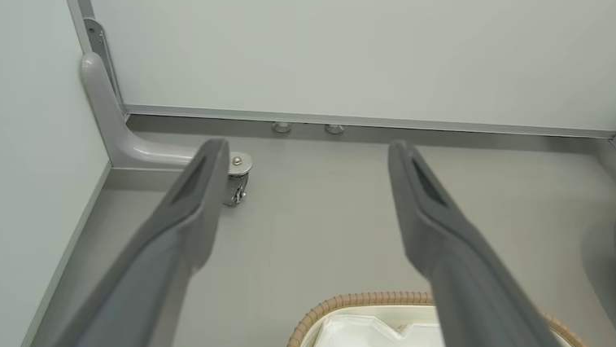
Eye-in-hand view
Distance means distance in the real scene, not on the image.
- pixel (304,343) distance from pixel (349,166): 401 mm
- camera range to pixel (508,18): 582 mm
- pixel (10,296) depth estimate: 376 mm
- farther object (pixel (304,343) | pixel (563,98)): Pixel (563,98)
